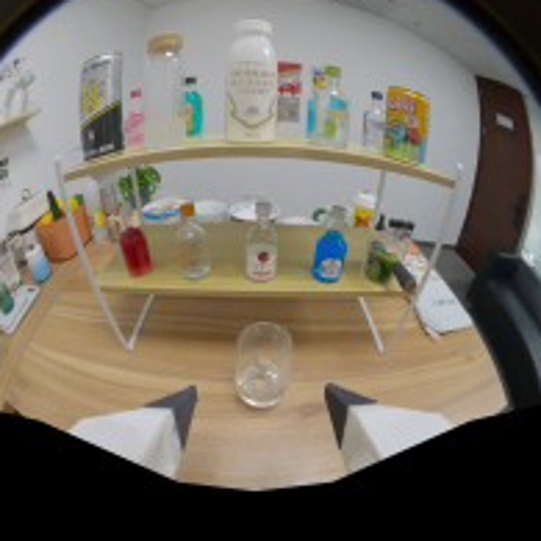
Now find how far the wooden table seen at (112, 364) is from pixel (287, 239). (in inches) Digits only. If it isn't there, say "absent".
15.3

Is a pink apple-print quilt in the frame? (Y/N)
N

